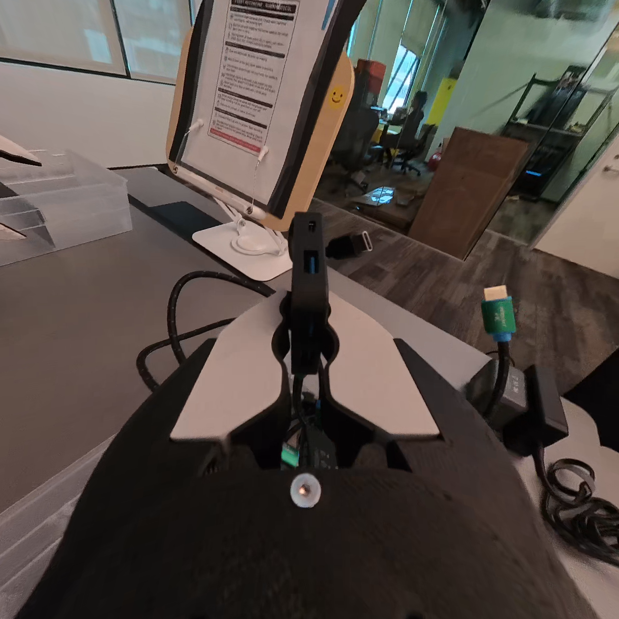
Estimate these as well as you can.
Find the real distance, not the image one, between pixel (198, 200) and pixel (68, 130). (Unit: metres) 2.59
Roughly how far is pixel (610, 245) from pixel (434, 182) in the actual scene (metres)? 2.15
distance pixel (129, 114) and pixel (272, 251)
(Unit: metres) 3.05
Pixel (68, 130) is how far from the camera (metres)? 2.21
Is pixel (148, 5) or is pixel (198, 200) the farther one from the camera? pixel (148, 5)
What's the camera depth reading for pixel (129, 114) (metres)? 2.48
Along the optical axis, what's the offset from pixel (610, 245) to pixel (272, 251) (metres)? -2.16
